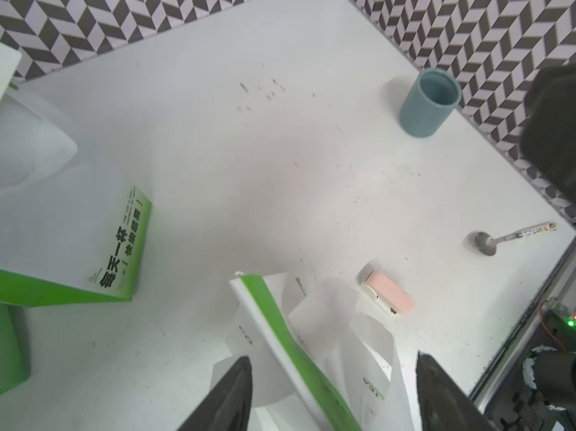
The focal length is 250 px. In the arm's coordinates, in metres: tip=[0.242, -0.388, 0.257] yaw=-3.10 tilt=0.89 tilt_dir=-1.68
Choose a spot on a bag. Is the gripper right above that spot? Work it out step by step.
Bag: pixel (42, 214)
Going straight down, the gripper lands at: (288, 347)
Offset right in the picture ≈ -0.196 m
Offset up in the picture ≈ 0.090 m
Picture right, in the arm's axes = (cos(yaw), sin(yaw)) = (cos(-3.10), sin(-3.10)) = (-0.999, -0.042)
Picture up, in the arm's axes = (-sin(yaw), cos(yaw)) = (0.042, -0.999)
Move = offset right × picture right + offset up × picture up = -0.196 × (-0.999, -0.042) + 0.090 × (0.042, -0.999) = (0.200, -0.082) m
Target = tip + move = (0.242, -0.388) + (0.200, -0.082) = (0.442, -0.470) m
Distance to move = √(0.200² + (-0.082)²) = 0.216 m
Lined up (within 0.02 m)? 0.216 ≥ 0.02, so no
